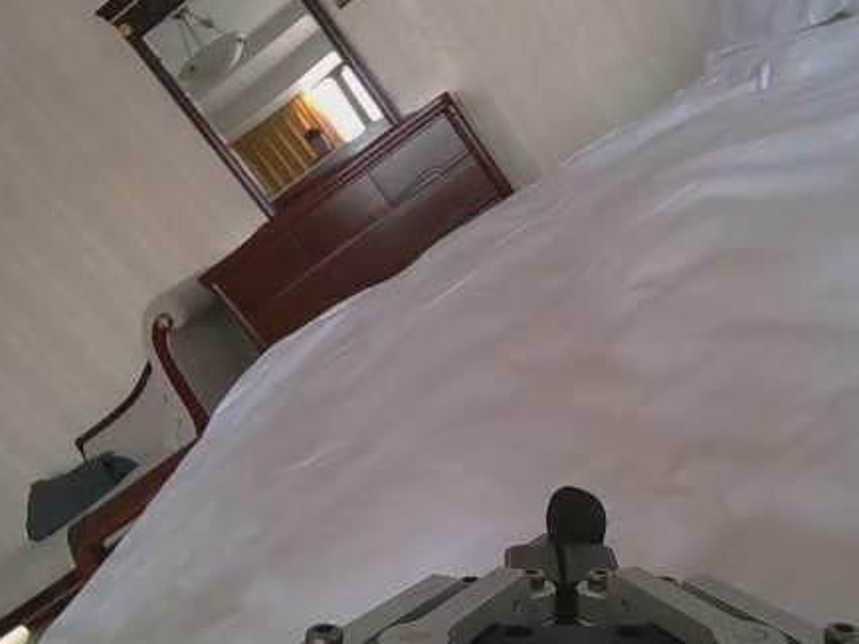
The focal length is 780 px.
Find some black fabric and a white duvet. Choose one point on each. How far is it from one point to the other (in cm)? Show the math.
Black fabric: pixel (58, 498), depth ≈ 329.9 cm
White duvet: pixel (828, 316), depth ≈ 34.9 cm
Offset in the image plane ≈ 216.5 cm
Depth offset = 329.9 − 34.9 = 295.0 cm
Total distance = √(offset in the image plane² + depth offset²) = √(216.5² + 295.0²) = 365.9 cm
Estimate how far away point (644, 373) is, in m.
0.413
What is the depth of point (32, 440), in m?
3.584
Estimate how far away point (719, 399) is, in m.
0.349
